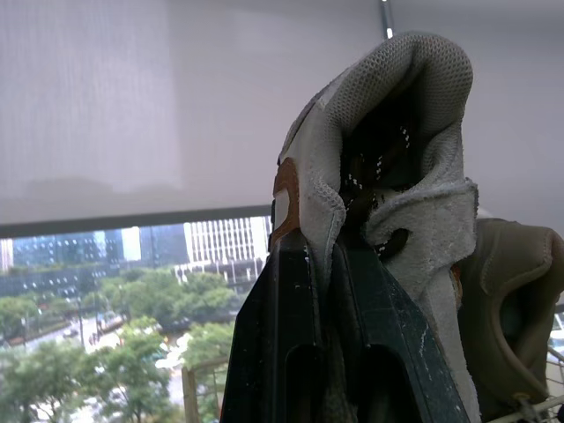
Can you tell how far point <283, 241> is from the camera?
Looks like 8.5 cm.
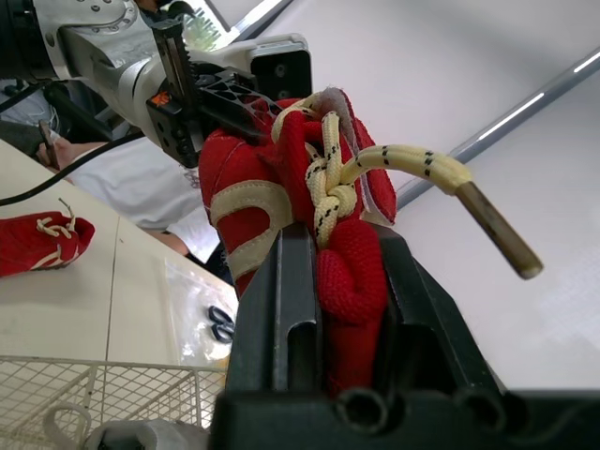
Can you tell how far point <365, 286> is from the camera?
Looks like 6.5 cm.
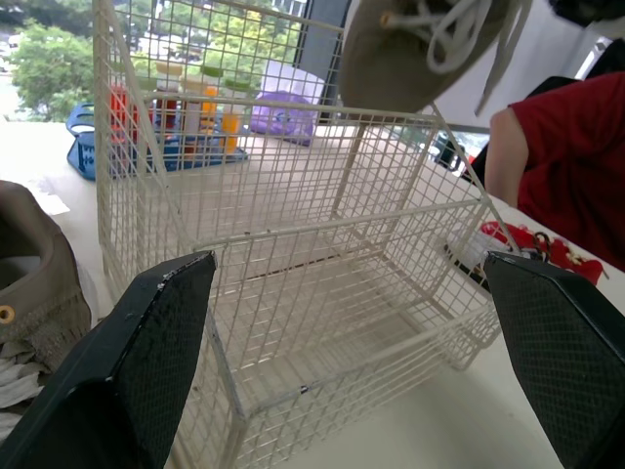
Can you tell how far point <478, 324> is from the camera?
Looks like 29.9 cm.
